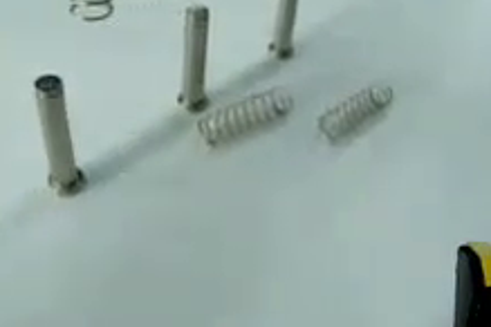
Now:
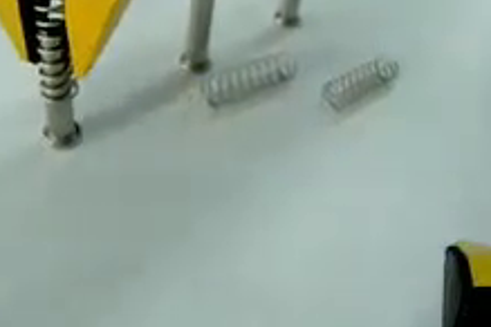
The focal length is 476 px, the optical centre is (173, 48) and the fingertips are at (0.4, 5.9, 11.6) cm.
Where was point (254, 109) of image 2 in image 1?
[252, 145]
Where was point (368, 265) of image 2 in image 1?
[370, 293]
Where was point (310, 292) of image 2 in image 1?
[313, 323]
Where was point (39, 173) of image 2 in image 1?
[43, 219]
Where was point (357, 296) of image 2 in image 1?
[360, 325]
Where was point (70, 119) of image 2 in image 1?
[72, 165]
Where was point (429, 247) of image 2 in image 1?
[430, 271]
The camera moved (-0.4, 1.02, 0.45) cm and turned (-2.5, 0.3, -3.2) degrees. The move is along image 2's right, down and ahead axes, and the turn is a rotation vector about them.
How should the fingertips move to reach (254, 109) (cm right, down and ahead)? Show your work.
In image 1: (252, 145)
Lens distortion: small
Corrected for the turn = (252, 145) rotated by (2.5, -0.3, 3.2) degrees = (244, 128)
Disparity in y = 128 - 109 = 19 px
Pixels from centre = 128 - 48 = 80 px
Depth = (focal length × move down - pixels from centre × move ahead) / disparity = (476 × 1.02 - 80 × 0.45) / 19 = (485.52 - 36) / 19 = 449.52 / 19 = 23.7 cm
Right of the camera = (x - centre x) × depth / focal length = (254 - 173) × 23.7 / 476 = 4.0 cm
Down from the camera = (y - centre y) × depth / focal length = (109 - 48) × 23.7 / 476 = 3.0 cm
Offset = (right, down, depth) - fingertips = (4.0, 3.0, 23.7) - (0.4, 5.9, 11.6) = (3.6, -2.9, 12.1) cm
Between the fingers? no
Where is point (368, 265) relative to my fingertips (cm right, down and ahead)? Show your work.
In image 1: (370, 293)
Lens distortion: too large to triangulate
Depth ≈ 15.7 cm
Right of the camera ≈ 7.4 cm
Down from the camera ≈ 8.3 cm
Offset = (right, down, depth) - fingertips = (7.4, 8.3, 15.7) - (0.4, 5.9, 11.6) = (7.0, 2.4, 4.1) cm
Between the fingers? no
